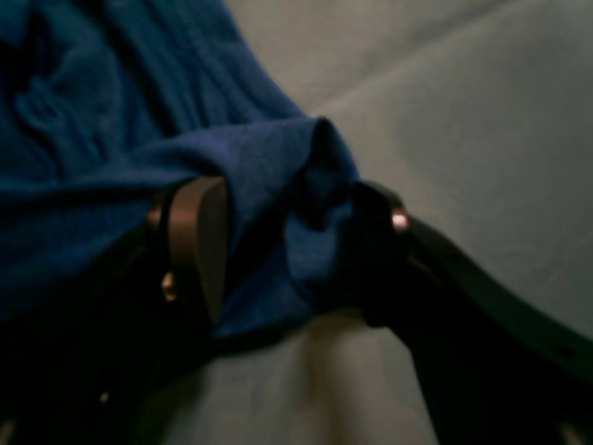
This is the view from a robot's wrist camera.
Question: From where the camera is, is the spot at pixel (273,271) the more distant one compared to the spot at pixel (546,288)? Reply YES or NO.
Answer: NO

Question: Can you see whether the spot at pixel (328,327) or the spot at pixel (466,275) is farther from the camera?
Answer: the spot at pixel (328,327)

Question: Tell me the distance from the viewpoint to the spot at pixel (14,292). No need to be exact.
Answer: 5in

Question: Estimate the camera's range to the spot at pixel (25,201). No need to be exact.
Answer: 5in

